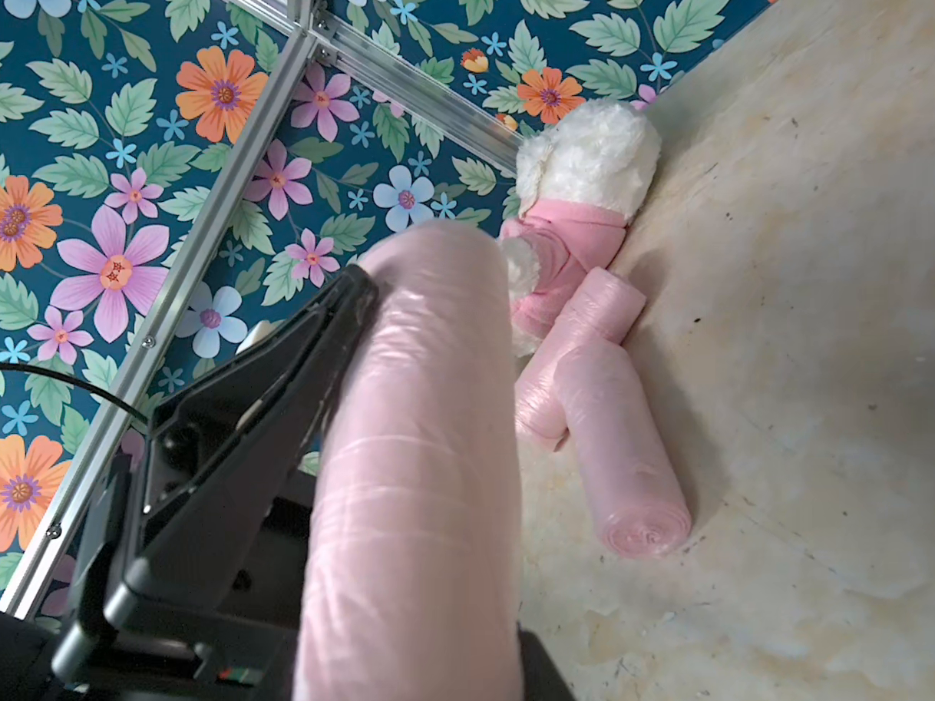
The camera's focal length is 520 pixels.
**Question:** gripper aperture needed for the pale pink roll at column 635, row 500 (metres)?
**Answer:** approximately 0.047 meters

**Question:** Depth reading at the pale pink roll at column 635, row 500 (metres)?
**Answer:** approximately 0.268 meters

**Question:** How long is the pale pink roll at column 635, row 500 physically (metres)?
**Answer:** approximately 0.137 meters

